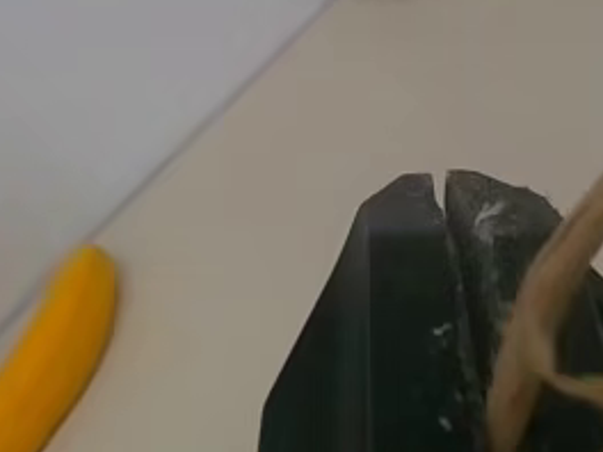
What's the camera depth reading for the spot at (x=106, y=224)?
66.1 cm.

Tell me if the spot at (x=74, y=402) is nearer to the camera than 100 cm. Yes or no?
Yes.

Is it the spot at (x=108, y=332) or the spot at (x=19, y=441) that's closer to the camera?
The spot at (x=19, y=441).

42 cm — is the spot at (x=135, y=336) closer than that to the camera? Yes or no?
No.

